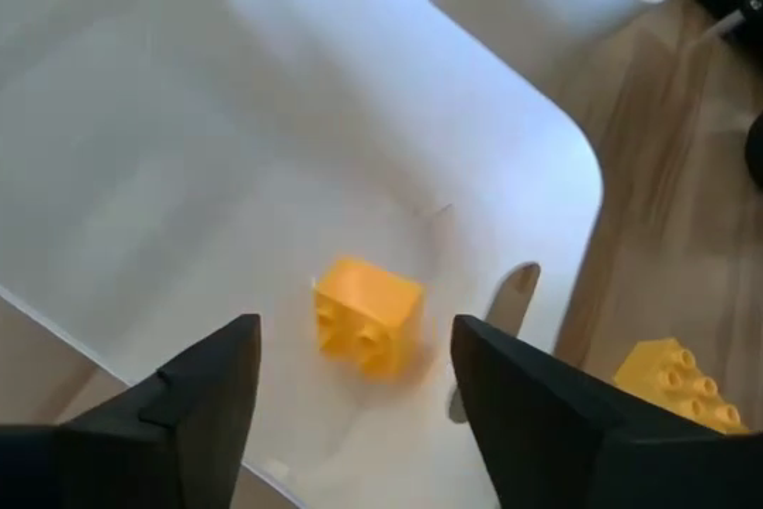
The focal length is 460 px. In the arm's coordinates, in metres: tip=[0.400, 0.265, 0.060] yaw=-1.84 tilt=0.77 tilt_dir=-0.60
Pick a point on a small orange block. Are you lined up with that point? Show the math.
Small orange block: pixel (368, 301)
Where the gripper would land if lowered vertically: (293, 375)
Error right in the image: about 0.018 m
Error up in the image: about 0.021 m
Image right, in the arm's axes = (cos(yaw), sin(yaw)) = (cos(-1.84), sin(-1.84)) = (-0.266, -0.964)
Image up, in the arm's axes = (-sin(yaw), cos(yaw)) = (0.964, -0.266)
Move = error right * image right + error up * image up = 0.018 * (-0.266, -0.964) + 0.021 * (0.964, -0.266) = (0.015, -0.023) m
Target = tip + move = (0.400, 0.265) + (0.015, -0.023) = (0.415, 0.242) m
Length of the move = sqrt(0.015^2 + (-0.023)^2) = 0.027 m
Lined up (within 0.02 m)? 0.027 >= 0.02, so no
